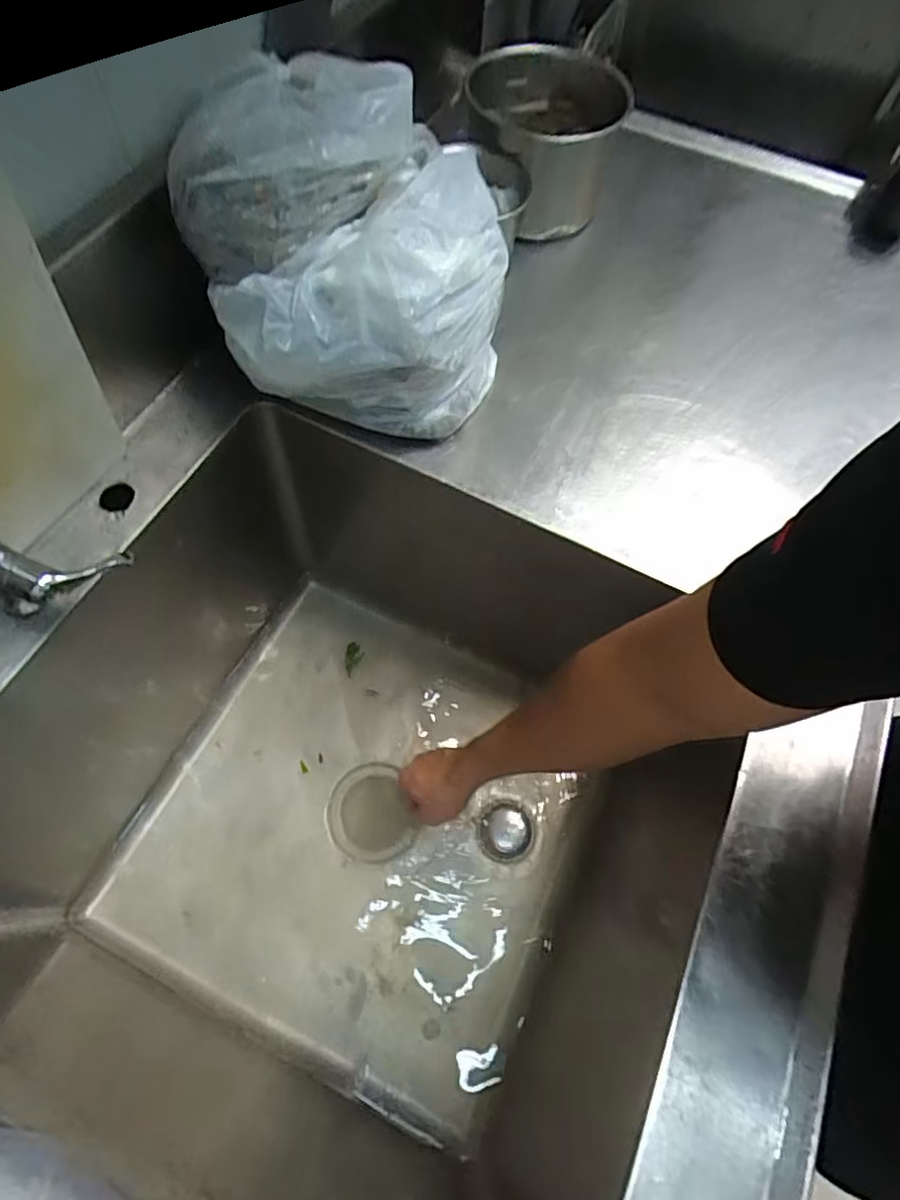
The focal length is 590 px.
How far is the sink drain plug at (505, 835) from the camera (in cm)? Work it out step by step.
Opposite edges: (505, 801), (505, 862)
Physical span ≈ 7.6 cm
Span in the image = 862 − 801 = 61 px
Distance = focal length × physical span / span in the image = 590 × 7.6 / 61 = 73.5 cm
